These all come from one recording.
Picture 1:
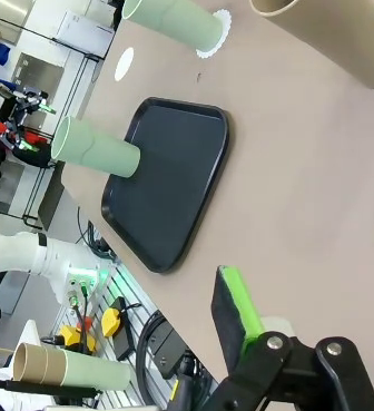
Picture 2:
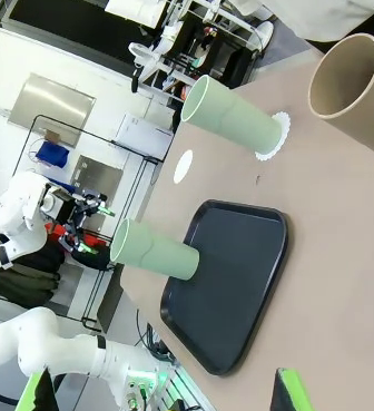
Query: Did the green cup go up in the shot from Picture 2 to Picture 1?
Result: Yes.
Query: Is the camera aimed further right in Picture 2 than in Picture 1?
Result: No.
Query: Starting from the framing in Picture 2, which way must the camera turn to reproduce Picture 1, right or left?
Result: Right.
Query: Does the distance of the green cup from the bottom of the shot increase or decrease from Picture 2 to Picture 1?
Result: Increase.
